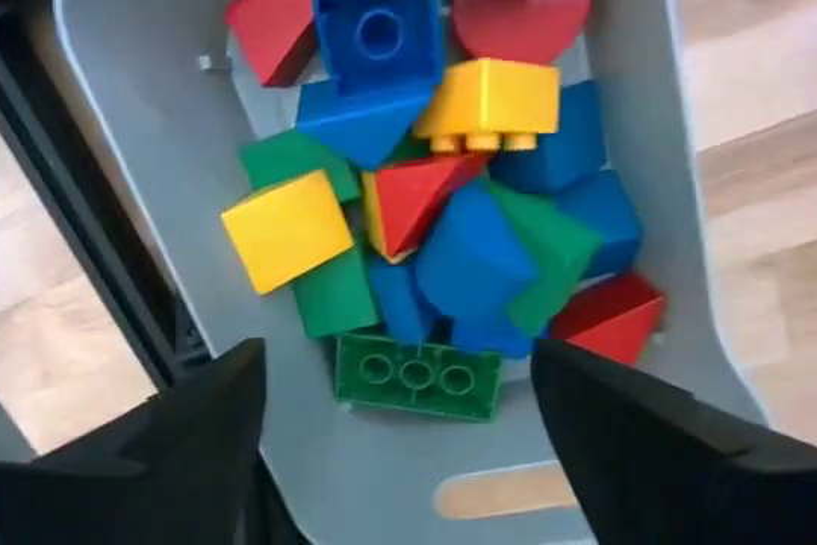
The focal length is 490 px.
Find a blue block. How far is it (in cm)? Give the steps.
Pixel: (474, 265)
Endpoints: (430, 302), (507, 225)
Span in the image = √((507 - 430)² + (302 - 225)²) = 109 px
Actual span ≈ 3.5 cm
Depth = focal length × actual span / span in the image = 490 × 3.5 / 109 = 15.7 cm
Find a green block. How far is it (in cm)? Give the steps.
Pixel: (430, 379)
Endpoints: (335, 364), (498, 389)
Span in the image = √((498 - 335)² + (389 - 364)²) = 165 px
Actual span ≈ 6.3 cm
Depth = focal length × actual span / span in the image = 490 × 6.3 / 165 = 18.7 cm
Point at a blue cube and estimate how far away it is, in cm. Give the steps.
Pixel: (592, 202)
Endpoints: (584, 179), (621, 272)
Span in the image = √((621 - 584)² + (272 - 179)²) = 100 px
Actual span ≈ 3.6 cm
Depth = focal length × actual span / span in the image = 490 × 3.6 / 100 = 17.6 cm
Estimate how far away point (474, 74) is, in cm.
13.7
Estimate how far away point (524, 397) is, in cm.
19.7
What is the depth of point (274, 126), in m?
0.193
